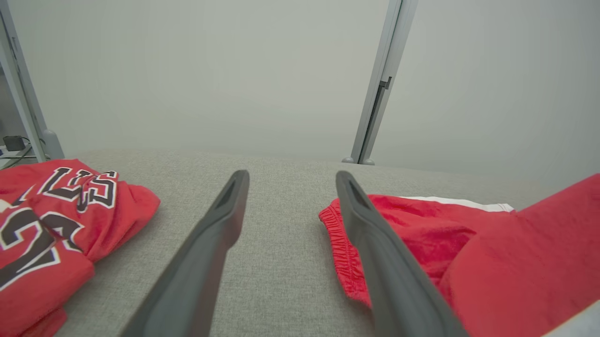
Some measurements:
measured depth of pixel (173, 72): 620 mm
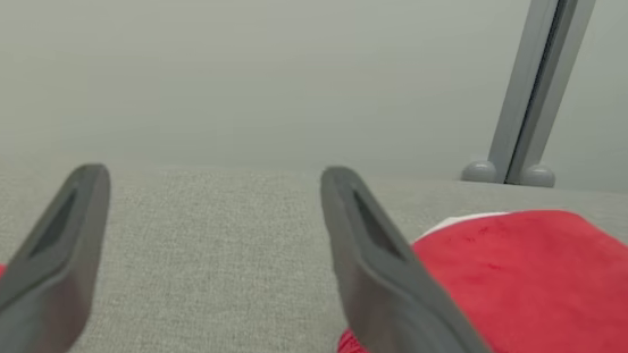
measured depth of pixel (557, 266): 240 mm
